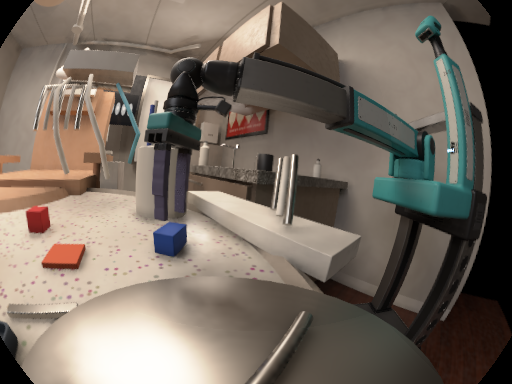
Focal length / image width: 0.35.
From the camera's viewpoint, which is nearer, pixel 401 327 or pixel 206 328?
pixel 206 328

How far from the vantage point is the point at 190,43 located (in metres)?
2.024

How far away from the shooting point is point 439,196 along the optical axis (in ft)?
0.881

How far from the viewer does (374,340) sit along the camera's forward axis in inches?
4.01

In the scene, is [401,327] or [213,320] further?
[401,327]

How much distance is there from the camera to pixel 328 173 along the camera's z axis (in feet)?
5.199

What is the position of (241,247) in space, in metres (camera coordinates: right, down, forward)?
(-0.033, 0.126, 0.388)

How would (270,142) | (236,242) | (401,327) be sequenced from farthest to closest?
(270,142), (401,327), (236,242)

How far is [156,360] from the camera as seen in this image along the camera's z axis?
7.5 cm

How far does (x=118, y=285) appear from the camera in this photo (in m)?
0.174

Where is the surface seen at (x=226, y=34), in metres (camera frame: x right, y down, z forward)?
(-0.437, -2.335, 1.863)

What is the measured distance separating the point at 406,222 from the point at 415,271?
29.85 inches

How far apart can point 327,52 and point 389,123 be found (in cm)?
139.4

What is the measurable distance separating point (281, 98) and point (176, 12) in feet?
8.518

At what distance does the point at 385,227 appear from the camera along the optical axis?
3.766ft

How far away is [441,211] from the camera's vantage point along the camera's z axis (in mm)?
270

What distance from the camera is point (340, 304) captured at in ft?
0.560

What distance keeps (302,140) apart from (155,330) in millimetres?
1933

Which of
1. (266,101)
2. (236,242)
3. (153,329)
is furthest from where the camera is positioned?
(236,242)

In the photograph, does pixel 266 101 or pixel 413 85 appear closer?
pixel 266 101

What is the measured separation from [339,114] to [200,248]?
41.4 centimetres

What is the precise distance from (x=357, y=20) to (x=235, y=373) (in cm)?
255.5

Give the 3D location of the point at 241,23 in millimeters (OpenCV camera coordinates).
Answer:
(-196, -2281, 1616)
